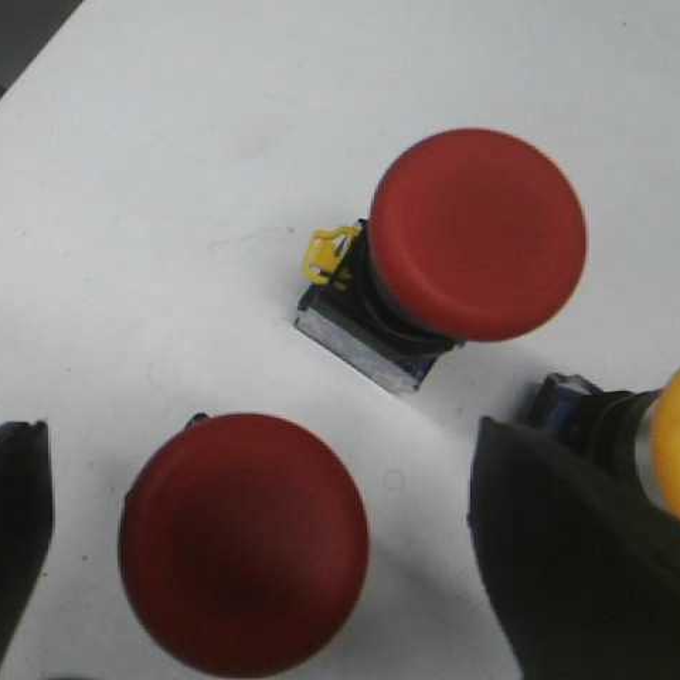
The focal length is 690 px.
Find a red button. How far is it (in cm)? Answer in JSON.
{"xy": [476, 230], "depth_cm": 12.1}
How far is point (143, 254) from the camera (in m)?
0.194
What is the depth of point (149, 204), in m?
0.197
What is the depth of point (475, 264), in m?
0.120
